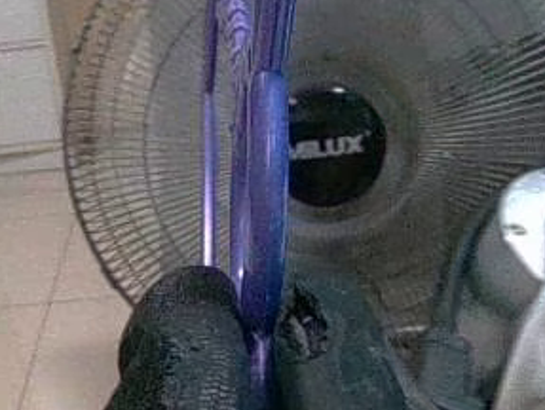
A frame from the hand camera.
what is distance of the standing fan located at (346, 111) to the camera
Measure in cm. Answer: 58.7 centimeters
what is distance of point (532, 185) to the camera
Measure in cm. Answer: 26.4 centimeters
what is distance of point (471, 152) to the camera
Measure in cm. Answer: 58.5 centimeters
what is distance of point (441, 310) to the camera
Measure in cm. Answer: 27.4 centimeters
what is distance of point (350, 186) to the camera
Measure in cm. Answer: 60.5 centimeters
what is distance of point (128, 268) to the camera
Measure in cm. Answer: 65.1 centimeters
